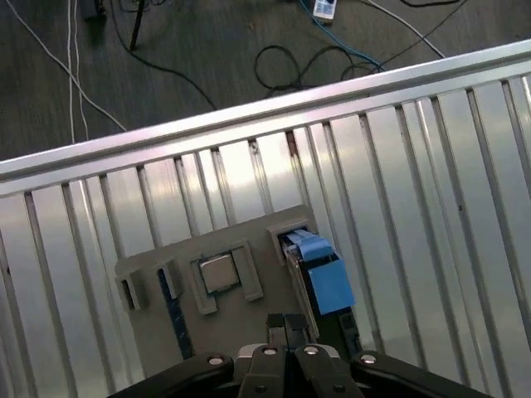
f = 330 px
open gripper how much for the small chip at pixel (220, 272) in millimetres? Leave out the unit.
=> 32
Tell me how far it is between the grey tray at pixel (233, 327) and the small chip at pixel (220, 272). (in millimetres) Leave out the unit.
=> 59
Which one is deeper in the image, the disk at pixel (323, 281) or the small chip at pixel (220, 272)?
=> small chip
